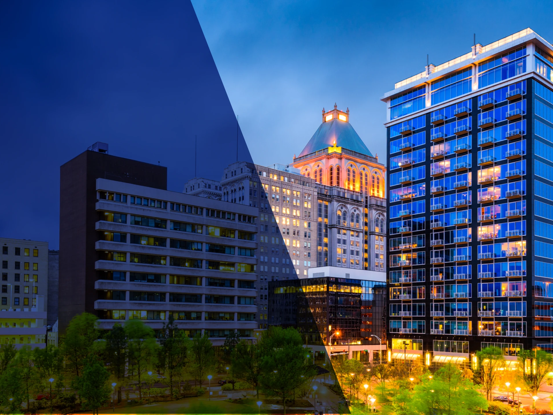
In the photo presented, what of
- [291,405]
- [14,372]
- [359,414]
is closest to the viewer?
[359,414]

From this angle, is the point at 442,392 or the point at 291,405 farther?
the point at 291,405

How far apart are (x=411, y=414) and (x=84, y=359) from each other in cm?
4833

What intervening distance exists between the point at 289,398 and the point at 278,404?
6.83 m

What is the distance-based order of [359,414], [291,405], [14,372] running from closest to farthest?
[359,414]
[14,372]
[291,405]

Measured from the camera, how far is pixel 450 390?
2057 inches

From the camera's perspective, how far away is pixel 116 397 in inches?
3090

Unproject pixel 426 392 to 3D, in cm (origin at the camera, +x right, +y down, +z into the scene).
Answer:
(1301, 1603, 5066)

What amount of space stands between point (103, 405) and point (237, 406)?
1625cm

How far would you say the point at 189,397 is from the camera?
78676 millimetres

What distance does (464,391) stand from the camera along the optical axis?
52135 mm

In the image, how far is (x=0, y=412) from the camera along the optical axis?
196ft

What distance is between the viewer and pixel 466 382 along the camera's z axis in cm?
6465

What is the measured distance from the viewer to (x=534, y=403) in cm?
7494

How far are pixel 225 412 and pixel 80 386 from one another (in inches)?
653

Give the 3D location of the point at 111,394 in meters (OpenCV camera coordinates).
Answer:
(-22.13, 25.04, 77.61)

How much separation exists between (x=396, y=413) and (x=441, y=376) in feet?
50.5

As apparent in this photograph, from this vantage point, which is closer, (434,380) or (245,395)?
(434,380)

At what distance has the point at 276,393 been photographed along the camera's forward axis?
224 feet

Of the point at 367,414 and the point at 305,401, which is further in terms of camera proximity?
the point at 305,401

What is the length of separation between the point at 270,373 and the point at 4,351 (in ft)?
117

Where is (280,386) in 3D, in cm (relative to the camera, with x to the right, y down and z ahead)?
(46, 2015, 6552)

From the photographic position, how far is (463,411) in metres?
48.9
